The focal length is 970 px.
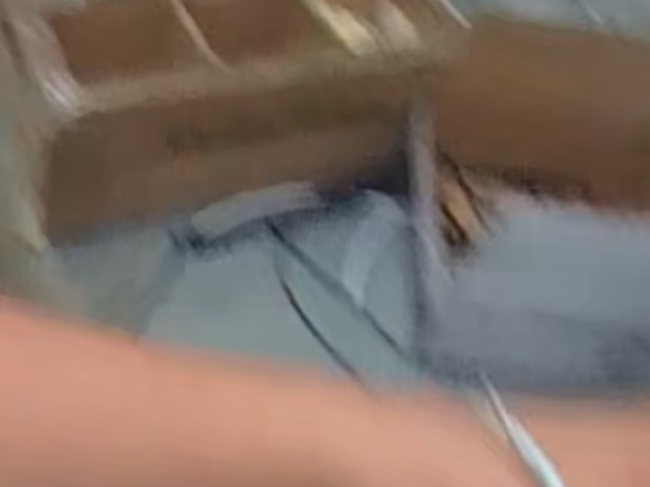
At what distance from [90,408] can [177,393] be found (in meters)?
0.029

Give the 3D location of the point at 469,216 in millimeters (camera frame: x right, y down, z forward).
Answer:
(89, -18, 633)

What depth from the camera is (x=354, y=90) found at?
1.933 feet

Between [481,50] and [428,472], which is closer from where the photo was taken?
[428,472]

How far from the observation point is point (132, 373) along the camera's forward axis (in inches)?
12.35

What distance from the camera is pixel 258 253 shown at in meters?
0.592

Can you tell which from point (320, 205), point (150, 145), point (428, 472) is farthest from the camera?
point (320, 205)

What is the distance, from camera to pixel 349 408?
0.300 m

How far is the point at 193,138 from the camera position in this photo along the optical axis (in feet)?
1.857

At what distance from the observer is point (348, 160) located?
2.029ft

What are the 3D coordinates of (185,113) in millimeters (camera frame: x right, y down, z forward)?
(-80, -75, 555)

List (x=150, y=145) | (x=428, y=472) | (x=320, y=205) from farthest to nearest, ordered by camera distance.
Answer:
1. (x=320, y=205)
2. (x=150, y=145)
3. (x=428, y=472)

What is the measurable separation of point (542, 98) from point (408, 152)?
85 mm

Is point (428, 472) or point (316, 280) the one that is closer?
point (428, 472)

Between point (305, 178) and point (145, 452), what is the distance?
0.330 meters

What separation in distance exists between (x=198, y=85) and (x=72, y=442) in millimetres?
287

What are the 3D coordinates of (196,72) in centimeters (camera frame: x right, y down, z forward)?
(-7.3, -9.9, 55.2)

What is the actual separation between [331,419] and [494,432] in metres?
0.048

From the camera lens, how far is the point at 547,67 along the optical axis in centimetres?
60.0

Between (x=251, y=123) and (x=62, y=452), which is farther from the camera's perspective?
(x=251, y=123)

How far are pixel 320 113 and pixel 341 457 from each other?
0.326m

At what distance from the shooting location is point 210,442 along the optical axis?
12.16 inches

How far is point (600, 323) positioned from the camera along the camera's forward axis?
49.8cm
